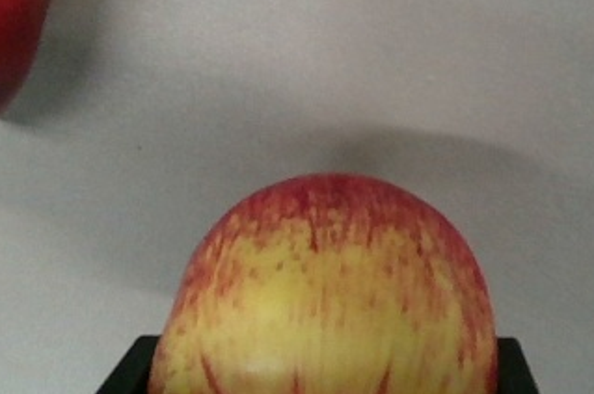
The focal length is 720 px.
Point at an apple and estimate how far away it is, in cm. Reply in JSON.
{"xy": [324, 367], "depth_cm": 11.7}
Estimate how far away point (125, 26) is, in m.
0.184
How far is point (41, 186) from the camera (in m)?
0.206
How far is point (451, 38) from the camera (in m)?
0.178
